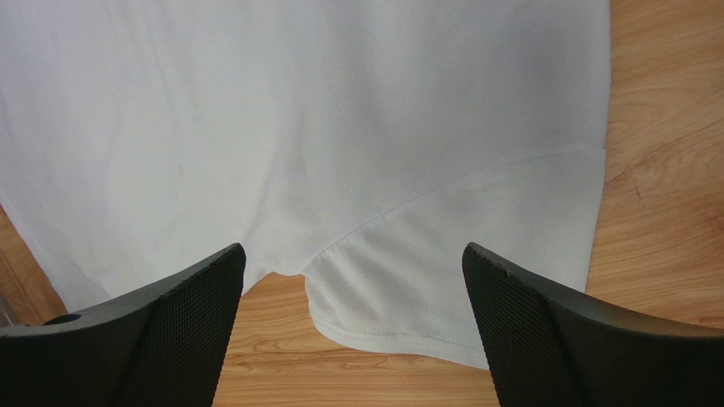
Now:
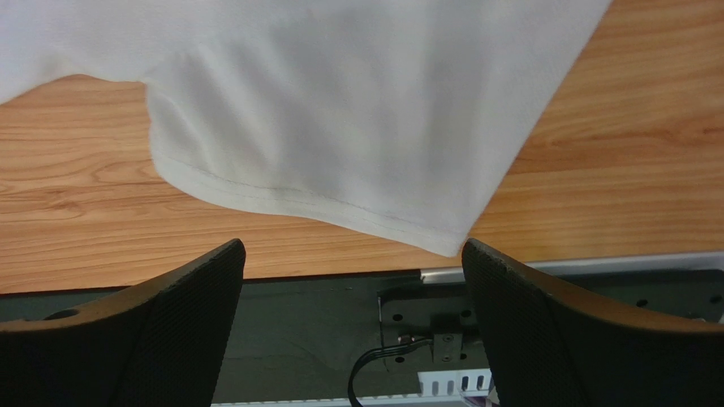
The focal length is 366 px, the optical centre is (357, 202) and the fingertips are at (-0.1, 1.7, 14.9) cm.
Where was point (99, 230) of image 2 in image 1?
[259, 380]
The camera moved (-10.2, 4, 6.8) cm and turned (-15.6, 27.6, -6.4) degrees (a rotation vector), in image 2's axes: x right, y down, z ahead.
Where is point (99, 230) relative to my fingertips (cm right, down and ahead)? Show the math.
Same point in image 1: (259, 380)
Lens distortion: small
With the camera's turn undone = (259, 380) rotated by (15.6, -27.6, 6.4) degrees = (25, 276)
Parallax in x = 25 - 99 = -74 px
Pixels from centre = 25 - 357 = -332 px
Depth = (focal length * move right - pixels from centre * move ahead) / parallax = (366 * (-10.2) - (-332) * 6.8) / (-74) = (-3733.2 - (-2257.6)) / (-74) = -1475.6 / (-74) = 19.9 cm
Right of the camera ≈ -14.2 cm
Down from the camera ≈ 1.5 cm
Offset = (right, down, depth) - fingertips = (-14.2, 1.5, 19.9) - (-0.1, 1.7, 14.9) = (-14.1, -0.2, 5.0) cm
If I closed now, would that point be between the fingertips? no
